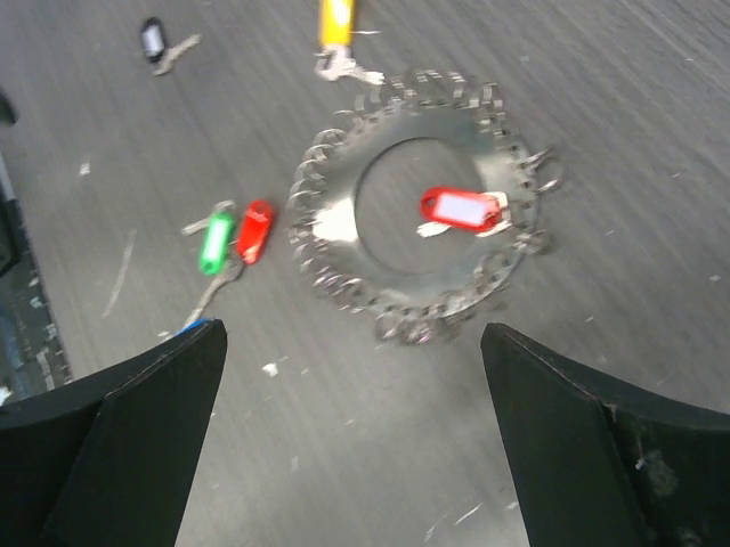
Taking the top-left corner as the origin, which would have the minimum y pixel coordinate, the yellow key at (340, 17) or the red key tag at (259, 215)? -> the yellow key
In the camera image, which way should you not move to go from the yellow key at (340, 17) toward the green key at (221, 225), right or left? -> right
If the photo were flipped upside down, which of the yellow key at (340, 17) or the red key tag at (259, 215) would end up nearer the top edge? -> the red key tag
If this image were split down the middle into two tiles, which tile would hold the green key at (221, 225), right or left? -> left
